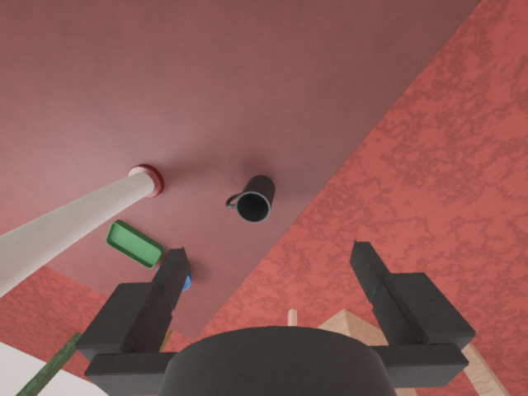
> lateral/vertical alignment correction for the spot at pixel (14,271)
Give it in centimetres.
Left by 29.0cm and down by 9.7cm
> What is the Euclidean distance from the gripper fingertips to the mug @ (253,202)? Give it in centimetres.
35.9cm
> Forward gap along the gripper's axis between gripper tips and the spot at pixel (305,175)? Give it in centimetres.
32.7cm
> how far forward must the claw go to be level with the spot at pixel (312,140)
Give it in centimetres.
33.2cm
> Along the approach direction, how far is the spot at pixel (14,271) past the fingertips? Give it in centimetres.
6.9cm
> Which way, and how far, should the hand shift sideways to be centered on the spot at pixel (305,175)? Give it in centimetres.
Right by 9.5cm
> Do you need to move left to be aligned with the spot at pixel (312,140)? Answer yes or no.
No
